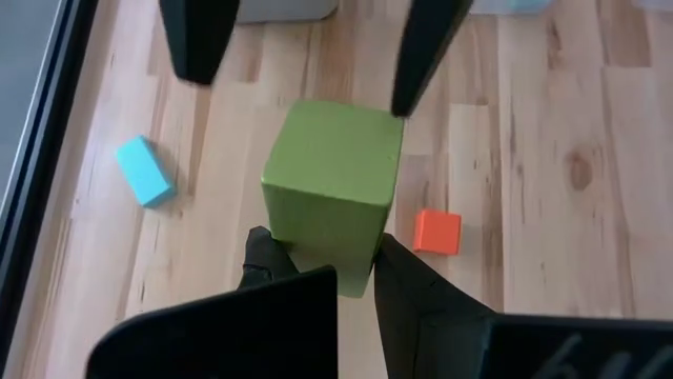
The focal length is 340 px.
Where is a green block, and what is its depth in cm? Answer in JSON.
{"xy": [330, 170], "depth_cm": 7.8}
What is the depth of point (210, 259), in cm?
28.5
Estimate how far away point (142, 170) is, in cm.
29.3
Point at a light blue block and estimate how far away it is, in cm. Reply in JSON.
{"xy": [148, 179], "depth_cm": 29.1}
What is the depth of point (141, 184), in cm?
29.0
